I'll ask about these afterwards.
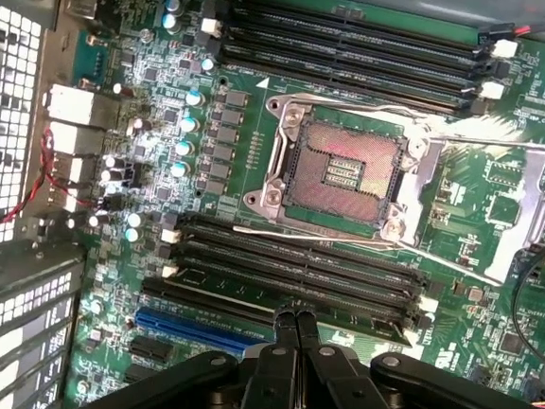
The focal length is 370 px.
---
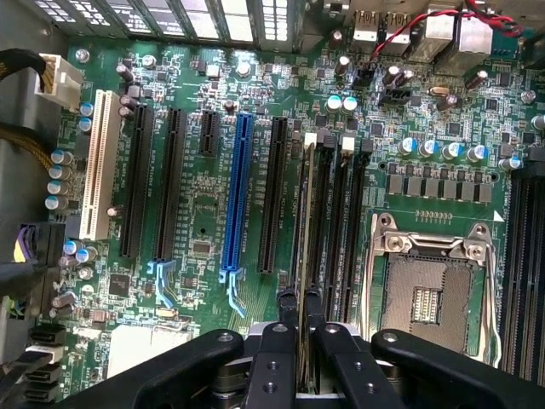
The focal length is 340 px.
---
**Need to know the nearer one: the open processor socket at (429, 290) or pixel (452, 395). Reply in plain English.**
Pixel (452, 395), I think.

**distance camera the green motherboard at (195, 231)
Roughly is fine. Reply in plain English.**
That's 201 millimeters.

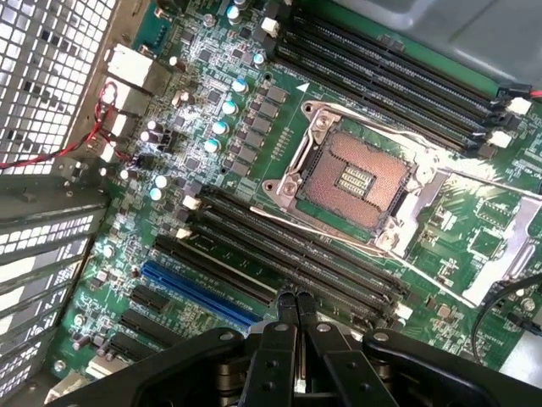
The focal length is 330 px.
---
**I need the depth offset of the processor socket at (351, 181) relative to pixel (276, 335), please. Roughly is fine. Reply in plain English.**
Looks like 107 millimeters.

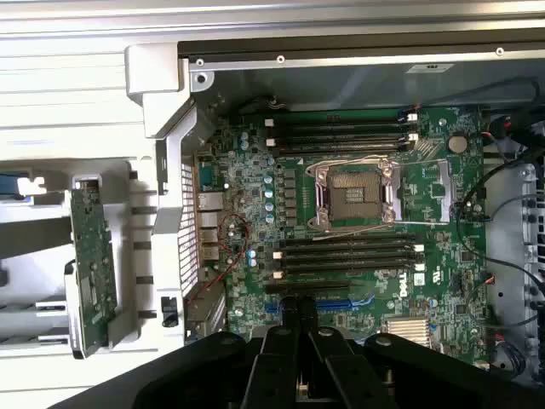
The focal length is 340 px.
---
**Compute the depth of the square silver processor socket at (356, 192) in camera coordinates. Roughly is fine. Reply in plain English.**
Somewhere near 358 millimeters.

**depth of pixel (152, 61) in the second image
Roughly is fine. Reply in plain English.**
203 millimeters.

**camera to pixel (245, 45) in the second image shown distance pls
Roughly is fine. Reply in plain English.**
Maybe 200 millimeters.

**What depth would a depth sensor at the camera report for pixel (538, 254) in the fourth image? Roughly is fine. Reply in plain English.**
About 349 millimeters.

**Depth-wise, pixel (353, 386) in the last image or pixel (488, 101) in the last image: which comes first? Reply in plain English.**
Pixel (353, 386) in the last image.

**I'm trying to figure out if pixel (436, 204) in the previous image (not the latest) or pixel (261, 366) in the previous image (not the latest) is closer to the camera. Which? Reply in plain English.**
The closer one is pixel (261, 366) in the previous image (not the latest).

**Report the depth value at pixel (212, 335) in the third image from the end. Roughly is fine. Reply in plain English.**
The camera is 103 millimeters from pixel (212, 335) in the third image from the end.

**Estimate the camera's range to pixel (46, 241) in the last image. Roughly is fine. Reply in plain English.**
Around 322 millimeters.

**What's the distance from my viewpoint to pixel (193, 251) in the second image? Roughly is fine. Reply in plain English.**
I'd say 201 millimeters.

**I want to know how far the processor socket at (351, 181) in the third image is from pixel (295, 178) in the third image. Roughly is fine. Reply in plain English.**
Around 36 millimeters, point to point.

